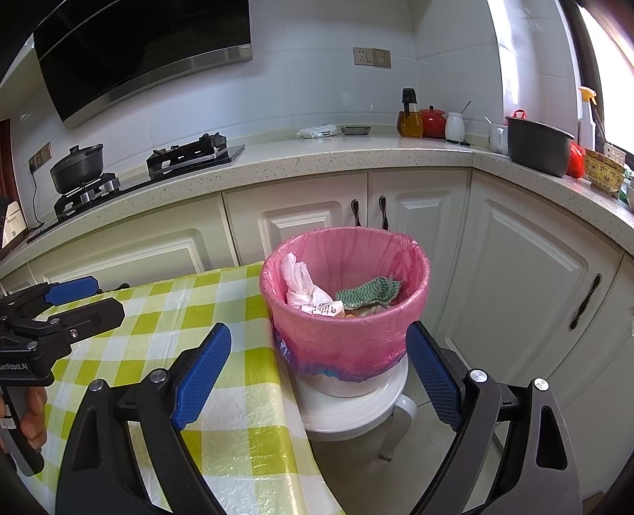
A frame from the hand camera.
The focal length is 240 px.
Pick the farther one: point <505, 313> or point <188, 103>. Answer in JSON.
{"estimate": "point <188, 103>"}
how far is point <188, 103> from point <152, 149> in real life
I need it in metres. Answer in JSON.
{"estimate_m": 0.245}
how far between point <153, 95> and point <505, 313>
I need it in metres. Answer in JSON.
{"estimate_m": 1.417}
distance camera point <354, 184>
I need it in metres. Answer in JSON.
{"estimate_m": 0.481}
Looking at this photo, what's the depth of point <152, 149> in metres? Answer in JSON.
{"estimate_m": 0.774}
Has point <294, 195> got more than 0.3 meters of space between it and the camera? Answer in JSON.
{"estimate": true}
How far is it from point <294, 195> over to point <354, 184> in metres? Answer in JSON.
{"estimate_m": 0.126}
